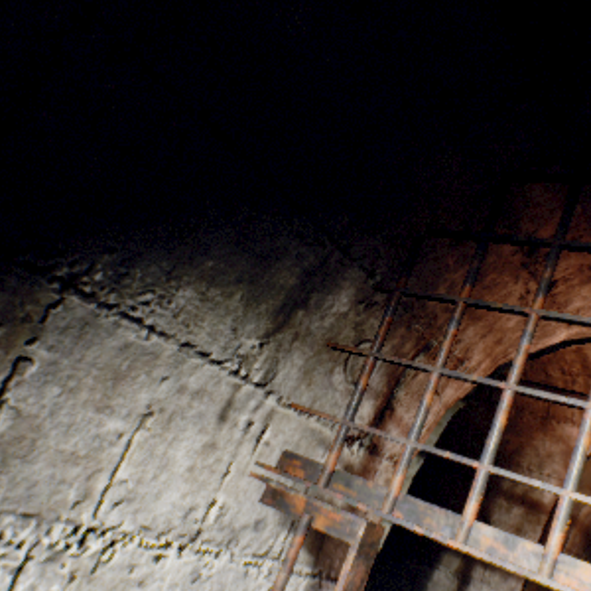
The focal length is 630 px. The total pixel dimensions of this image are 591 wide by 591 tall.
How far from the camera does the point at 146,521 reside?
3.77ft

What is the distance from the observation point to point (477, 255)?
1253mm

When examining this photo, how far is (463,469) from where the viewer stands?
3.47 m

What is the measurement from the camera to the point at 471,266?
125 centimetres

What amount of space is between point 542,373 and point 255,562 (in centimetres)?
208

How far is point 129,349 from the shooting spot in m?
1.06

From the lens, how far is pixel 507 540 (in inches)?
39.9

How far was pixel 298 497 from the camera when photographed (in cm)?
130

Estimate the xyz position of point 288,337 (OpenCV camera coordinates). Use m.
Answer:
(-0.01, 0.09, 1.29)

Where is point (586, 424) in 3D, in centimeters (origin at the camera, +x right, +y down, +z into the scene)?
(48, 22, 98)

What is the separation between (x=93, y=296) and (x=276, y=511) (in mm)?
673

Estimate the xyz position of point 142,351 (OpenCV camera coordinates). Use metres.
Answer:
(-0.24, 0.10, 1.08)

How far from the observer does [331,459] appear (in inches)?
48.8

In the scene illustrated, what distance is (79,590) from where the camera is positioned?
107 cm

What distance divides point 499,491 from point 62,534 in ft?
9.19

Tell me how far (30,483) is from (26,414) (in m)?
0.11

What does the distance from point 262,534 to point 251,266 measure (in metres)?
0.61
